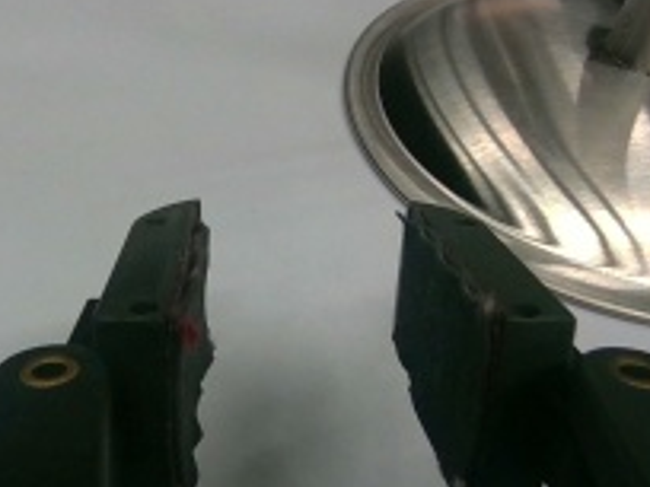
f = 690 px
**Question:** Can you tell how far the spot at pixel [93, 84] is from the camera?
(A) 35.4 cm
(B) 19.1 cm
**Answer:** (B) 19.1 cm

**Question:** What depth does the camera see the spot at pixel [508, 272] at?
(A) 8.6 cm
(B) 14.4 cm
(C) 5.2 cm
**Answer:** (A) 8.6 cm

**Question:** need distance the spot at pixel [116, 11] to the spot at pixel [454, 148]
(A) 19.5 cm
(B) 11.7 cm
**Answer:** (B) 11.7 cm

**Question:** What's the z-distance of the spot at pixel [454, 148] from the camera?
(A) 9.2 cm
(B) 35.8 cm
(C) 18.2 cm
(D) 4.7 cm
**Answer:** (C) 18.2 cm

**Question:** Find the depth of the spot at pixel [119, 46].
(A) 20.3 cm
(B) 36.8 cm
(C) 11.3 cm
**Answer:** (A) 20.3 cm

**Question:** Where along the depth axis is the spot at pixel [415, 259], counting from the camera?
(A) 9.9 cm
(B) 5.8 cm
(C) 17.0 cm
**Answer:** (A) 9.9 cm

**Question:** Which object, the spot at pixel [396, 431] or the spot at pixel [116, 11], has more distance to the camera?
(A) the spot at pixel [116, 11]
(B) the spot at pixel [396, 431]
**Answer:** (A) the spot at pixel [116, 11]

